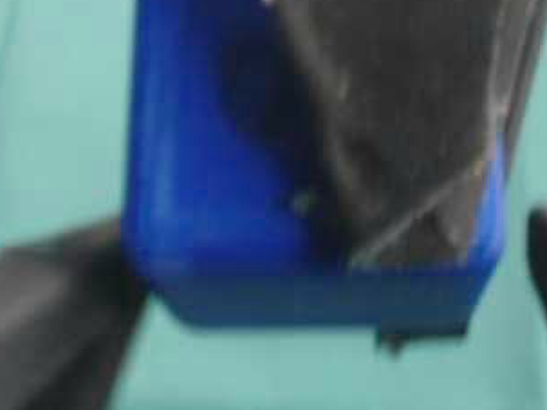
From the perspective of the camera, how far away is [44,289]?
12.1 centimetres

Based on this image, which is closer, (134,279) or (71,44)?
(134,279)

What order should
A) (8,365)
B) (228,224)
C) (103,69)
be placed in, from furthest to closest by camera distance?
(103,69), (228,224), (8,365)

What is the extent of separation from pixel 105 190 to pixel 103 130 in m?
0.03

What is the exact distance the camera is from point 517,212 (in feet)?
1.56

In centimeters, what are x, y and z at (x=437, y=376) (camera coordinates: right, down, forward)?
(6.2, 6.4, 43.0)

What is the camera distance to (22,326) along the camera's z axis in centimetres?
11.3

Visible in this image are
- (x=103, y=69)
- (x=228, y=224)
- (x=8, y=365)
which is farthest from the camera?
(x=103, y=69)

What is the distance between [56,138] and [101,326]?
36.3 centimetres

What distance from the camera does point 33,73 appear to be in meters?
0.52

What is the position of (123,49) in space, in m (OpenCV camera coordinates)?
(-0.068, -0.070, 0.524)

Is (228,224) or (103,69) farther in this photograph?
(103,69)

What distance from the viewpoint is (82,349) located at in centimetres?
14.2

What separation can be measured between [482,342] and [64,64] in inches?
8.81

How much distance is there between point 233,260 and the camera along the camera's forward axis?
0.14 meters

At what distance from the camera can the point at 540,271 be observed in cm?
16.1

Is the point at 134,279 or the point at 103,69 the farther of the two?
the point at 103,69

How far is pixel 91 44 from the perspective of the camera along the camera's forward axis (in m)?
0.53

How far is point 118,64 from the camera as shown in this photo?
0.52 m

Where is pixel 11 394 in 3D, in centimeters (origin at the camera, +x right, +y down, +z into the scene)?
(-2.5, 1.8, 11.2)
